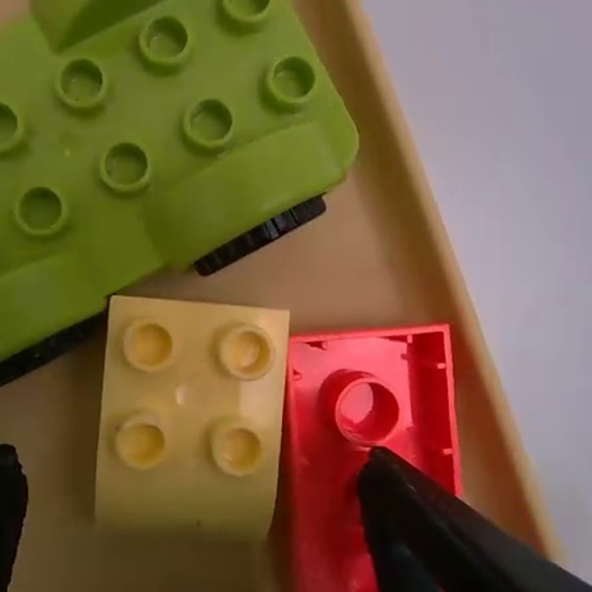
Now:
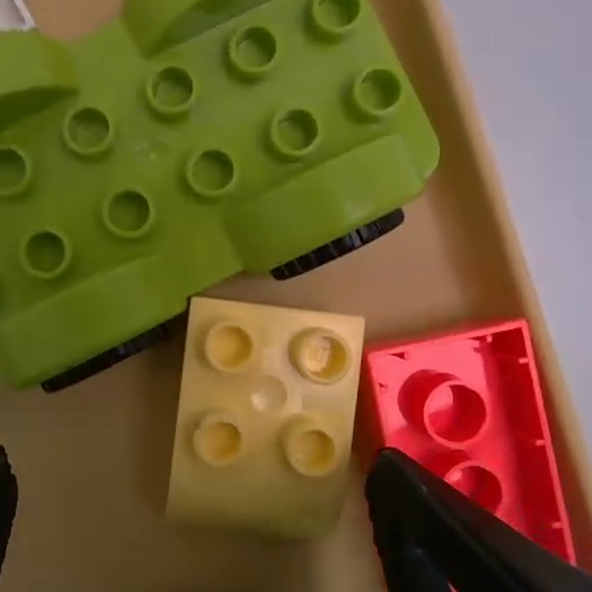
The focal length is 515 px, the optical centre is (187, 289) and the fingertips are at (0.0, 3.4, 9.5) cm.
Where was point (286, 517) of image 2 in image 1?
[218, 517]
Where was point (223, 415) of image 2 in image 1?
[146, 416]
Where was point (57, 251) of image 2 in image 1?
out of view
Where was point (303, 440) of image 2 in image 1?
[229, 439]
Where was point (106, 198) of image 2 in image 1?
[18, 196]
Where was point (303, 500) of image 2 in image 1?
[234, 500]
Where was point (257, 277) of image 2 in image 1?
[179, 274]
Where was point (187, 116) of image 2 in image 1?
[99, 110]
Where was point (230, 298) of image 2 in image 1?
[150, 296]
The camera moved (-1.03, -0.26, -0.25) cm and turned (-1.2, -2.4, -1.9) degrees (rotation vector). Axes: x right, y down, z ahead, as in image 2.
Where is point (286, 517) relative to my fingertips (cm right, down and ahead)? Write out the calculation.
In image 1: (218, 517)
Lens distortion: small
With the camera's turn undone = (218, 517) rotated by (1.2, 2.4, 1.9) degrees = (232, 506)
Shift in x = 232 - 286 = -54 px
Pixels from centre = 232 - 187 = 45 px
Depth = (focal length * move right - pixels from centre * move ahead) / shift = (515 * (-1.03) - 45 * (-0.25)) / (-54) = (-530.45 - (-11.25)) / (-54) = -519.2 / (-54) = 9.6 cm
Right of the camera = (x - centre x) * depth / focal length = (286 - 187) * 9.6 / 515 = 1.8 cm
Down from the camera = (y - centre y) * depth / focal length = (517 - 289) * 9.6 / 515 = 4.3 cm
Offset = (right, down, depth) - fingertips = (1.8, 4.3, 9.6) - (0.0, 3.4, 9.5) = (1.8, 0.9, 0.1) cm
If I closed now, would that point be between the fingertips? yes
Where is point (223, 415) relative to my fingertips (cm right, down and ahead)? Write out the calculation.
In image 1: (146, 416)
Lens distortion: small
With the camera's turn undone = (146, 416) rotated by (1.2, 2.4, 1.9) degrees = (164, 403)
Shift in x = 164 - 223 = -59 px
Pixels from centre = 164 - 187 = -23 px
Depth = (focal length * move right - pixels from centre * move ahead) / shift = (515 * (-1.03) - (-23) * (-0.25)) / (-59) = (-530.45 - 5.75) / (-59) = -536.2 / (-59) = 9.1 cm
Right of the camera = (x - centre x) * depth / focal length = (223 - 187) * 9.1 / 515 = 0.6 cm
Down from the camera = (y - centre y) * depth / focal length = (415 - 289) * 9.1 / 515 = 2.2 cm
Offset = (right, down, depth) - fingertips = (0.6, 2.2, 9.1) - (0.0, 3.4, 9.5) = (0.6, -1.2, -0.4) cm
If I closed now, would that point be between the fingertips? maybe
